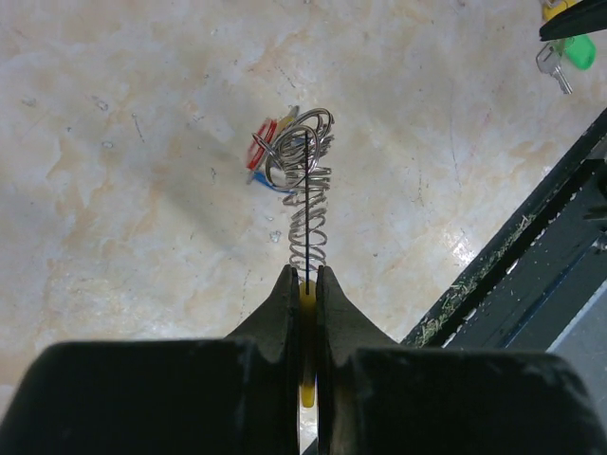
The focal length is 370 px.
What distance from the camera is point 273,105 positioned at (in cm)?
26.2

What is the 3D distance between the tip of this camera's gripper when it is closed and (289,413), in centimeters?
9.3

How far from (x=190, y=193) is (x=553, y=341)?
1.341ft

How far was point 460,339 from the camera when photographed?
0.367 meters

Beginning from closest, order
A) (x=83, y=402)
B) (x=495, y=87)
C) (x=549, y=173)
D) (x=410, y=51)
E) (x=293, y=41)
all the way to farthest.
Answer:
1. (x=83, y=402)
2. (x=293, y=41)
3. (x=410, y=51)
4. (x=495, y=87)
5. (x=549, y=173)

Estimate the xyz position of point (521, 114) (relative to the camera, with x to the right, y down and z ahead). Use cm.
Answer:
(19.1, -10.2, 32.9)

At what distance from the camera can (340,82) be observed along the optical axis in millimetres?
272

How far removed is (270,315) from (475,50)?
303mm

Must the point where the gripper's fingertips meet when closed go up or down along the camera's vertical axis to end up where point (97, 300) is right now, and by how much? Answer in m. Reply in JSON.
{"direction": "down", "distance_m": 0.032}

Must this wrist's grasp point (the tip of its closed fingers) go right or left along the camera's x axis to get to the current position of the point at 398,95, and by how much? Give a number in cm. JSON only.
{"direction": "right", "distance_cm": 7.0}

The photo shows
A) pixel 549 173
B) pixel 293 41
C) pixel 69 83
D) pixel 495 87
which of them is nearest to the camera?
pixel 69 83

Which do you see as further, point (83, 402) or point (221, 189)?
point (221, 189)

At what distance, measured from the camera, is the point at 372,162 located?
0.295 metres

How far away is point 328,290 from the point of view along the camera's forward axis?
0.380 feet

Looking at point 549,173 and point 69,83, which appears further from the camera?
point 549,173

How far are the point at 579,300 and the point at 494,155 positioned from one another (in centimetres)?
20.6

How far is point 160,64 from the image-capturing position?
0.770 ft

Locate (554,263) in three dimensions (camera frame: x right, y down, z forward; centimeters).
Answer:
(25.5, 3.7, 38.1)

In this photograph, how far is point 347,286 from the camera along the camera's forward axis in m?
0.315

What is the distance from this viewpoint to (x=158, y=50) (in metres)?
0.232

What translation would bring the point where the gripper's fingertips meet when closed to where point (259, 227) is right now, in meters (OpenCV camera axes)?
(-0.038, -0.020, 0.130)

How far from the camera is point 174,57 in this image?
23.6 cm

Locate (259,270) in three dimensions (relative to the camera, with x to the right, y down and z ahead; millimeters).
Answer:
(-38, 33, 288)

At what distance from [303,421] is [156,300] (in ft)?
0.572

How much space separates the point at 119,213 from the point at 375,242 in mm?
195

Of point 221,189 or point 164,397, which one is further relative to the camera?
point 221,189

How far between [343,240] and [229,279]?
9.6 centimetres
